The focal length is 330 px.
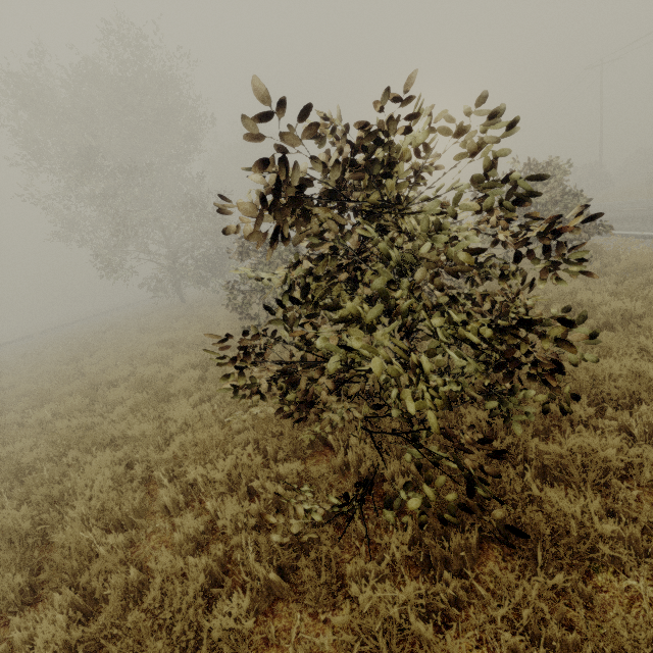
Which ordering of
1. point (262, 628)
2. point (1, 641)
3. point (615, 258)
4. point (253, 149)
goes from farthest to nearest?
point (253, 149) → point (615, 258) → point (1, 641) → point (262, 628)

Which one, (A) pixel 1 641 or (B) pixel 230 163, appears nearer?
(A) pixel 1 641

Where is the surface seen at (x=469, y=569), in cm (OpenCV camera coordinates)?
(113, 192, 258)

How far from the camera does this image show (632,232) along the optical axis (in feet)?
40.4

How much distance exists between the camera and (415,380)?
79.9 inches

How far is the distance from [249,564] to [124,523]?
2.13 meters

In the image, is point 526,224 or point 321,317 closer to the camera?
point 526,224

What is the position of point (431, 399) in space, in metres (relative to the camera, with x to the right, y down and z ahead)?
(0.71, 0.49, 2.21)

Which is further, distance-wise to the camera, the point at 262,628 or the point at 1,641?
the point at 1,641

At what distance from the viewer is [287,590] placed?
2.90m

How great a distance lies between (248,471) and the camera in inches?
166

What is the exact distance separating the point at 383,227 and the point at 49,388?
12128 millimetres

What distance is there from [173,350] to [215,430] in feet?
26.0

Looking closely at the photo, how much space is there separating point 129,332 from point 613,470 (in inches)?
852

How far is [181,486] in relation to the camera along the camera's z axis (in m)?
4.73

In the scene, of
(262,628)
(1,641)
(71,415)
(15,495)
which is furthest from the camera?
(71,415)

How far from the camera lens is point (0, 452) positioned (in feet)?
23.0

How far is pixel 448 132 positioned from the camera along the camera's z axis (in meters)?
2.33

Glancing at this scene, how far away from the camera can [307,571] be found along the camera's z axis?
2732 millimetres

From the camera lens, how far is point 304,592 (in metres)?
2.83

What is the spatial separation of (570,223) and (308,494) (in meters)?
3.39

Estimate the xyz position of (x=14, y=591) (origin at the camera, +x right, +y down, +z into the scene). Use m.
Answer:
(-3.26, 2.77, 3.42)
